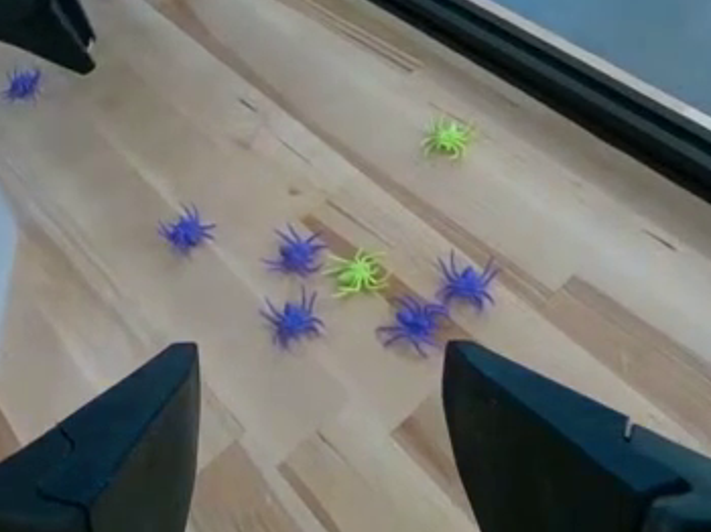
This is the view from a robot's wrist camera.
Which way would a fan aimed from the purple spider at pixel (466, 287) at the bright green spider at pixel (358, 273) push the air, left or right as seen by the camera?
Left.
In a left-right flipped copy of this image, is the gripper to the left or right of the purple spider at pixel (466, 287)?
Right.
